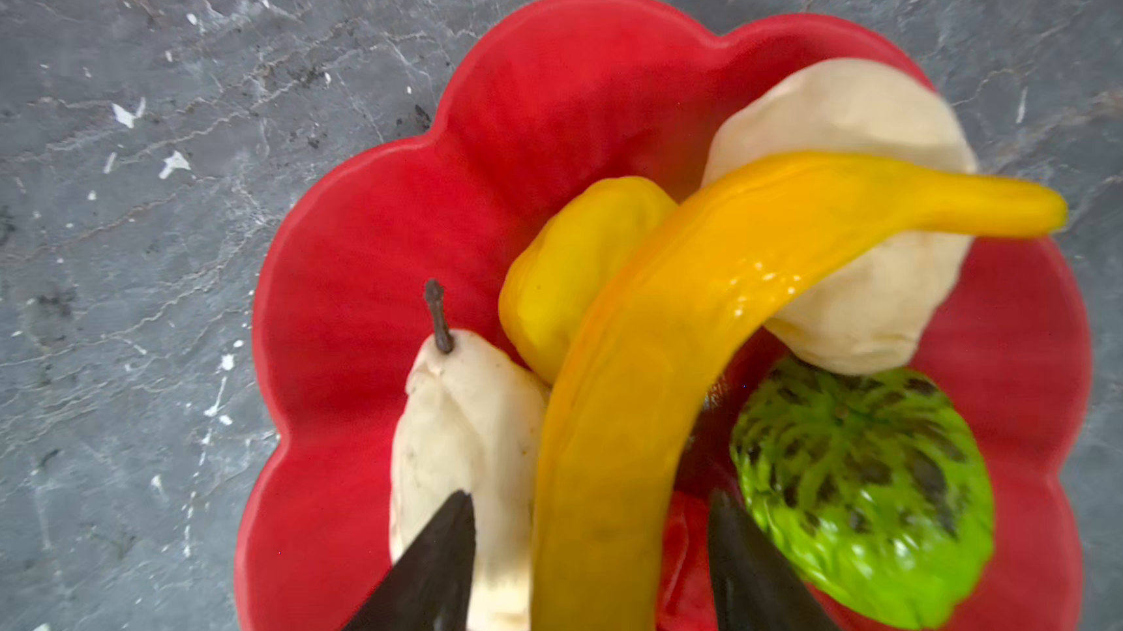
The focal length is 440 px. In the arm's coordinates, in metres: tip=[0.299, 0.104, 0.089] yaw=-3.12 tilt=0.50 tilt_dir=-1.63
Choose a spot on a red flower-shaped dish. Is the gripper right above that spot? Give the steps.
Red flower-shaped dish: at (550, 95)
Going straight down, the gripper lands at: (589, 512)
Error right in the image ~ -0.010 m
Error up in the image ~ 0.100 m
Image right, in the arm's axes = (cos(yaw), sin(yaw)) = (cos(-3.12), sin(-3.12)) = (-1.000, -0.022)
Image up, in the arm's axes = (-sin(yaw), cos(yaw)) = (0.022, -1.000)
Move = error right * image right + error up * image up = -0.010 * (-1.000, -0.022) + 0.100 * (0.022, -1.000) = (0.012, -0.100) m
Target = tip + move = (0.299, 0.104) + (0.012, -0.100) = (0.311, 0.004) m
Distance to move = sqrt(0.012**2 + (-0.100)**2) = 0.101 m
Lined up (within 0.02 m)? 0.101 >= 0.02, so no
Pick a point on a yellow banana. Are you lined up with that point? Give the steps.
Yellow banana: at (672, 346)
Going straight down, the gripper lands at: (589, 512)
Error right in the image ~ 0.015 m
Error up in the image ~ 0.035 m
Image right, in the arm's axes = (cos(yaw), sin(yaw)) = (cos(-3.12), sin(-3.12)) = (-1.000, -0.022)
Image up, in the arm's axes = (-sin(yaw), cos(yaw)) = (0.022, -1.000)
Move = error right * image right + error up * image up = 0.015 * (-1.000, -0.022) + 0.035 * (0.022, -1.000) = (-0.014, -0.035) m
Target = tip + move = (0.299, 0.104) + (-0.014, -0.035) = (0.285, 0.069) m
Distance to move = sqrt((-0.014)**2 + (-0.035)**2) = 0.038 m
Lined up (within 0.02 m)? 0.038 >= 0.02, so no
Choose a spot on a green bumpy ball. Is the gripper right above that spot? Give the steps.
Green bumpy ball: at (870, 482)
Going straight down, the gripper lands at: (589, 512)
Error right in the image ~ 0.072 m
Error up in the image ~ -0.002 m
Image right, in the arm's axes = (cos(yaw), sin(yaw)) = (cos(-3.12), sin(-3.12)) = (-1.000, -0.022)
Image up, in the arm's axes = (-sin(yaw), cos(yaw)) = (0.022, -1.000)
Move = error right * image right + error up * image up = 0.072 * (-1.000, -0.022) + (-0.002) * (0.022, -1.000) = (-0.072, 0.000) m
Target = tip + move = (0.299, 0.104) + (-0.072, 0.000) = (0.227, 0.104) m
Distance to move = sqrt((-0.072)**2 + 0.000**2) = 0.072 m
Lined up (within 0.02 m)? 0.072 >= 0.02, so no
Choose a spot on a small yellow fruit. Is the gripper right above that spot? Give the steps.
Small yellow fruit: at (571, 271)
Going straight down, the gripper lands at: (589, 512)
Error right in the image ~ -0.003 m
Error up in the image ~ 0.048 m
Image right, in the arm's axes = (cos(yaw), sin(yaw)) = (cos(-3.12), sin(-3.12)) = (-1.000, -0.022)
Image up, in the arm's axes = (-sin(yaw), cos(yaw)) = (0.022, -1.000)
Move = error right * image right + error up * image up = -0.003 * (-1.000, -0.022) + 0.048 * (0.022, -1.000) = (0.004, -0.048) m
Target = tip + move = (0.299, 0.104) + (0.004, -0.048) = (0.303, 0.056) m
Distance to move = sqrt(0.004**2 + (-0.048)**2) = 0.048 m
Lined up (within 0.02 m)? 0.048 >= 0.02, so no
